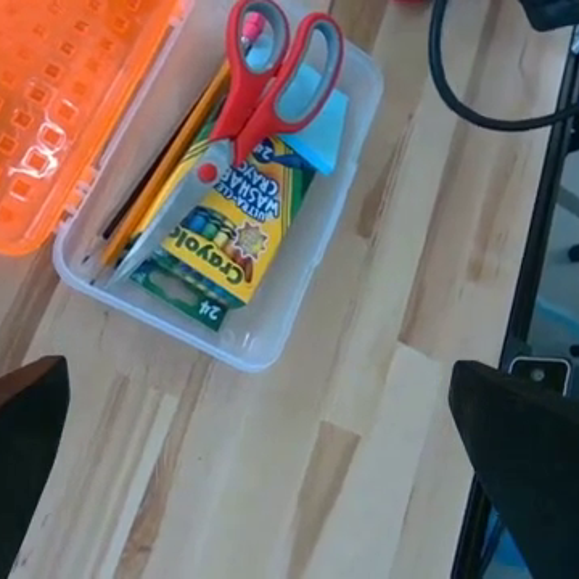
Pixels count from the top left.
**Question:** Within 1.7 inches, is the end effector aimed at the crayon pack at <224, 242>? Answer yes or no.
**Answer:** yes

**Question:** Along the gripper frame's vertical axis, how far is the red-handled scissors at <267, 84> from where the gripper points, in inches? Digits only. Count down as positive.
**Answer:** -2.6

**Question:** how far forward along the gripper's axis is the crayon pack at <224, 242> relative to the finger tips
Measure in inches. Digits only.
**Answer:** 7.2

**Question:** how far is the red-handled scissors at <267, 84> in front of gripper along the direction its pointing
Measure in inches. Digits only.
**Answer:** 8.6

